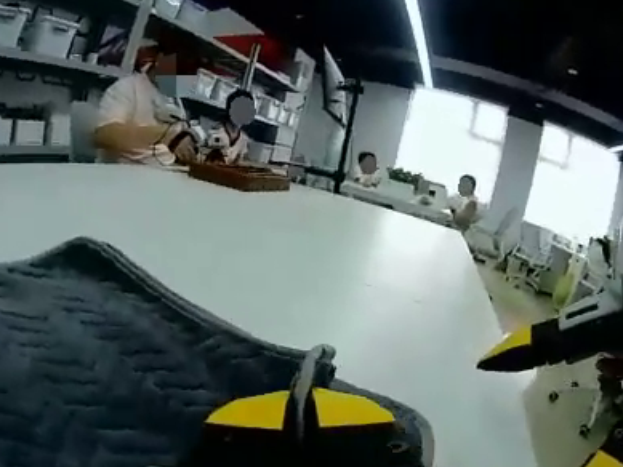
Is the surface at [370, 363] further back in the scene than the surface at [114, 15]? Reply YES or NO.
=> NO
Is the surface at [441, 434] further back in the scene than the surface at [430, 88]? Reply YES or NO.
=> NO
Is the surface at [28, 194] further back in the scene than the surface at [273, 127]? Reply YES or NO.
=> NO
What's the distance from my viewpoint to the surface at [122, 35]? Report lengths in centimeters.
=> 240
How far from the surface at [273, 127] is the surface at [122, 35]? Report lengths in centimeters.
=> 264
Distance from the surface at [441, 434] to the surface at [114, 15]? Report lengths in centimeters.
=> 342
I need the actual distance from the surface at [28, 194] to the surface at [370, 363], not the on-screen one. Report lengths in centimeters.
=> 62
